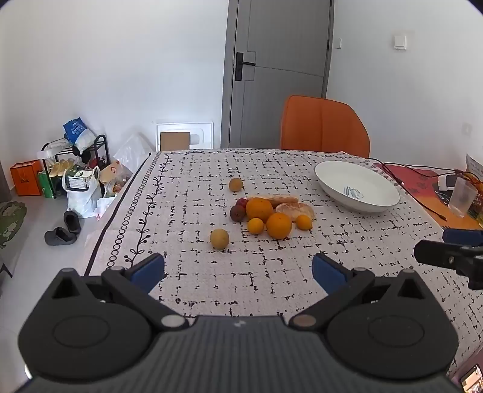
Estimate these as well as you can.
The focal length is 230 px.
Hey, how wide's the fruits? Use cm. 4.3 cm
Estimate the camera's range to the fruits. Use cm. 34.3 cm
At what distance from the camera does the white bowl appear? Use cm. 50.6 cm
